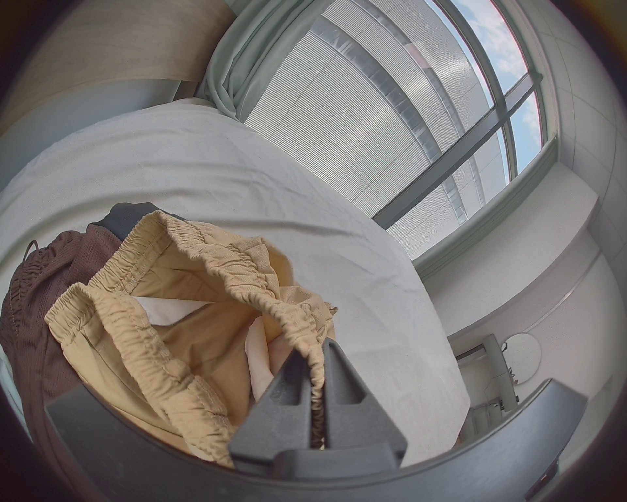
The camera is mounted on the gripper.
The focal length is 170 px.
Farther one, pixel (416, 183) or pixel (243, 177)? Answer: pixel (416, 183)
Where along the depth axis is pixel (329, 274), counting from the camera? Roughly is fine. Answer: 42 cm
Say which is nearer to the lens: pixel (310, 228) or pixel (440, 206). Answer: pixel (310, 228)
Could you estimate how far pixel (403, 177) is from the camera? Roughly is fine. Answer: 120 cm
Please give distance of pixel (329, 274) from pixel (440, 206). Roughly is fine. Answer: 151 cm
What depth does the camera see pixel (462, 273) at? Roughly is fine. Answer: 155 cm
